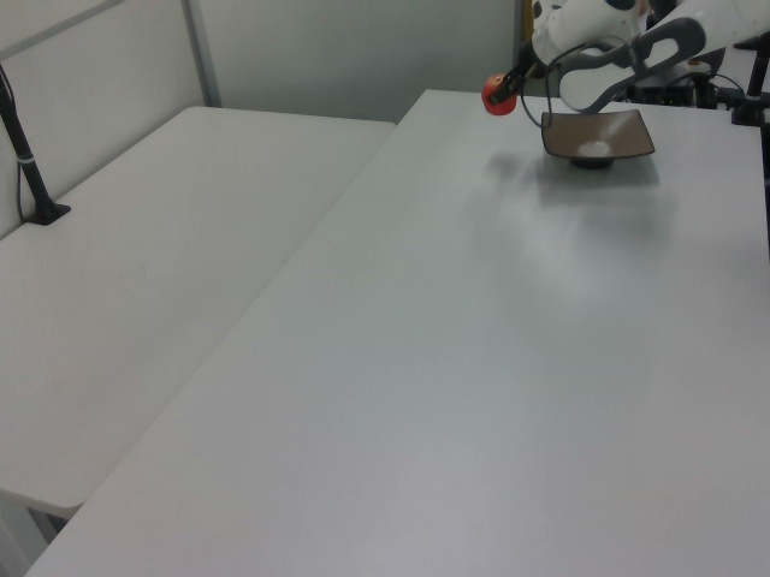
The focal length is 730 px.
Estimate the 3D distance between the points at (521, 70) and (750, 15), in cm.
44.2
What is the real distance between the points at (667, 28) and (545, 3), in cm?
31.6
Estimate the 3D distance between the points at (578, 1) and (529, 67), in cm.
16.8
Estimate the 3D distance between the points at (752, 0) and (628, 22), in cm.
23.1
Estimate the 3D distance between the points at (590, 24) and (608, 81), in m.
0.117
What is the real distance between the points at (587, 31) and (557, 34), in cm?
6.1
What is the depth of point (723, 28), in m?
1.035
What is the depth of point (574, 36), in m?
1.237
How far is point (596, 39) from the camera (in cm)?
123.3
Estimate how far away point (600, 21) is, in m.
1.191
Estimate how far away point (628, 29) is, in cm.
119.8
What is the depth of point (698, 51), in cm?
106.2
